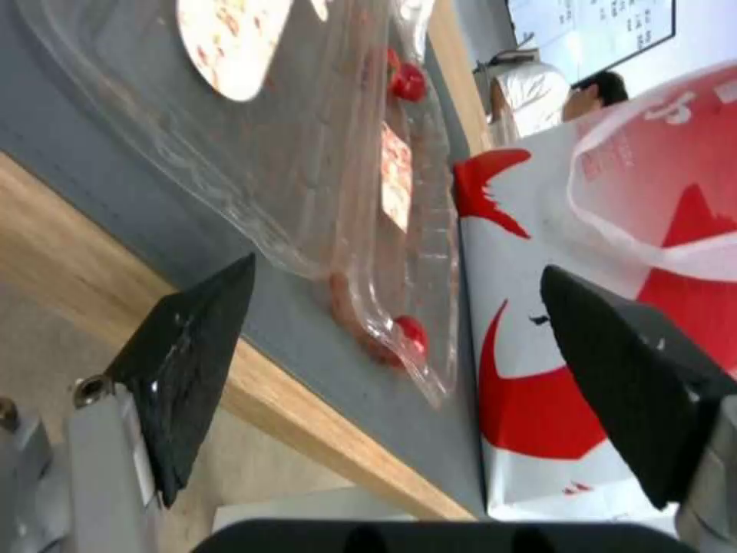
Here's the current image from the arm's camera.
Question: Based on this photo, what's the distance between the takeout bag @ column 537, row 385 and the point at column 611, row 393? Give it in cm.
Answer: roughly 22 centimetres

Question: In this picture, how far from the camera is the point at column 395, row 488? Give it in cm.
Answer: Roughly 20 centimetres.

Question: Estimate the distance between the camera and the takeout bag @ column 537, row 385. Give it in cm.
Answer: Estimated at 29 centimetres.

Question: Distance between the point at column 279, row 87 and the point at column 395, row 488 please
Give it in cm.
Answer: Straight line: 16 centimetres.

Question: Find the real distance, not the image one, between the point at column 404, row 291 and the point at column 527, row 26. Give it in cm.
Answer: They're about 339 centimetres apart.

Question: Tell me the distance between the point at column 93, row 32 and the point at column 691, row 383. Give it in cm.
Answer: I'd say 16 centimetres.

